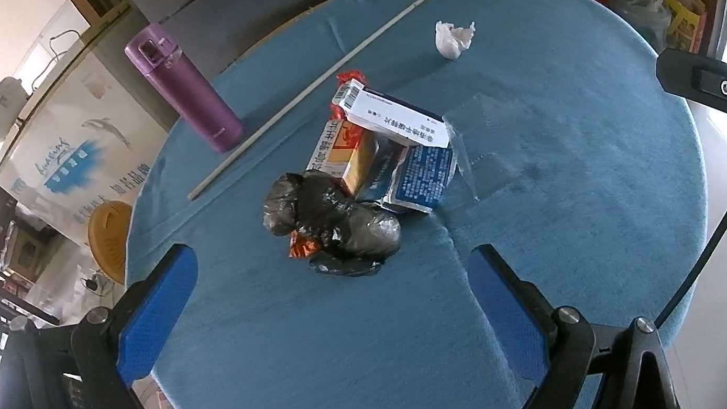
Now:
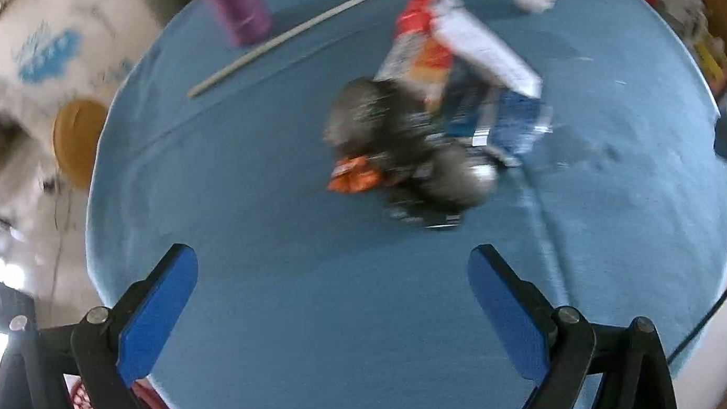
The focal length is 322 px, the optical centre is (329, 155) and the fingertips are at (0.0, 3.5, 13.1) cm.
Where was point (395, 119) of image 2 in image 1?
[308, 201]
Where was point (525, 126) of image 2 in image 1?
[434, 176]
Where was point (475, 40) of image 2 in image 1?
[382, 112]
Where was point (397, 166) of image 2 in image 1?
[319, 235]
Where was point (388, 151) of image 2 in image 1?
[306, 226]
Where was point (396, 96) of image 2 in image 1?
[306, 184]
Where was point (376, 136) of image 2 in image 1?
[293, 218]
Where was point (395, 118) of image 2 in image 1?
[308, 200]
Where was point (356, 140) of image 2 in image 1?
[283, 221]
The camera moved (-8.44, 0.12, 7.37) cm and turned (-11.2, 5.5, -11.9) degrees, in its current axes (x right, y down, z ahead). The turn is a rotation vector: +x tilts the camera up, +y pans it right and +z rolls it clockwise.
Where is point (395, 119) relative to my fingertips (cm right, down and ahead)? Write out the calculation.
Match in image 1: (308, 201)
Lens distortion: small
Without the rotation = (308, 201) rotated by (11.2, -5.5, 11.9) degrees = (274, 130)
Parallax in x = 274 - 395 = -121 px
Pixels from centre = 274 - 329 = -55 px
Depth = (focal length · move right - pixels from centre · move ahead) / parallax = (322 · (-8.44) - (-55) · 7.37) / (-121) = (-2717.68 - (-405.35)) / (-121) = -2312.33 / (-121) = 19.1 cm
Right of the camera = (x - centre x) · depth / focal length = (395 - 329) · 19.1 / 322 = 3.9 cm
Down from the camera = (y - centre y) · depth / focal length = (119 - 155) · 19.1 / 322 = -2.1 cm
From the fingertips = (right, down, depth) - fingertips = (3.9, -2.1, 19.1) - (0.0, 3.5, 13.1) = (3.9, -5.6, 6.0) cm
If I closed now, would that point be between the fingertips? no
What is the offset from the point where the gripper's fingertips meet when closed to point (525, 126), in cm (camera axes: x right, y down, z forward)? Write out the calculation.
Match in image 1: (434, 176)
Lens distortion: too large to triangulate
Depth by eye ≈ 21.3 cm
Right of the camera ≈ 15.0 cm
Down from the camera ≈ -2.2 cm
From the fingertips = (right, down, depth) - fingertips = (15.0, -2.2, 21.3) - (0.0, 3.5, 13.1) = (15.0, -5.7, 8.2) cm
If I closed now, would that point be between the fingertips? no
